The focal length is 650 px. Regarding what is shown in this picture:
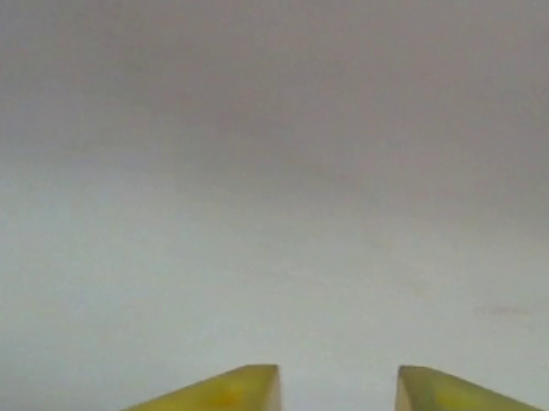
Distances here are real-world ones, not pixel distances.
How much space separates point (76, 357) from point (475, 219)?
16.2 cm

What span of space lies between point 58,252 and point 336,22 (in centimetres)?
13.9

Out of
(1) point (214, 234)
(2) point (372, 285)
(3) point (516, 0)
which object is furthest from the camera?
(1) point (214, 234)

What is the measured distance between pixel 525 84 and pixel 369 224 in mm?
65

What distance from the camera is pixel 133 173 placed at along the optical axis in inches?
9.52

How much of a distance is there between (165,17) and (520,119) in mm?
127

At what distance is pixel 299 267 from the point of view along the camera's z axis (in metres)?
0.219

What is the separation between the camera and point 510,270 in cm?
19.1

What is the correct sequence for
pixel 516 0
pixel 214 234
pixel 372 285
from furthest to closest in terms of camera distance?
pixel 214 234, pixel 372 285, pixel 516 0

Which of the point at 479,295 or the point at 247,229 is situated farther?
the point at 247,229

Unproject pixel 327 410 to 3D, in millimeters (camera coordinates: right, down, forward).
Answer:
(18, 68, 219)

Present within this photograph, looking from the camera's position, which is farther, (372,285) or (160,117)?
(160,117)

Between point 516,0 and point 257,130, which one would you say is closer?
point 516,0

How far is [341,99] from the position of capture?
0.680ft

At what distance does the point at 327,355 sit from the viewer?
0.218 metres

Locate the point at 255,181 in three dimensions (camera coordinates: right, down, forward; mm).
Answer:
(-6, -8, 222)

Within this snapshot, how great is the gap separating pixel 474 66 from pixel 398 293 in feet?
0.246

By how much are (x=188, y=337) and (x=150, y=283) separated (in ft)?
0.079

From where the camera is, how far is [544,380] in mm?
190

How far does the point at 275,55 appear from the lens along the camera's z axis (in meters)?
0.215

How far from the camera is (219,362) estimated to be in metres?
0.234

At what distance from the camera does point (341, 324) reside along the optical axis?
21.5cm

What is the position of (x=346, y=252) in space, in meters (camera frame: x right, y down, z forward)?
(0.024, 0.015, 0.211)
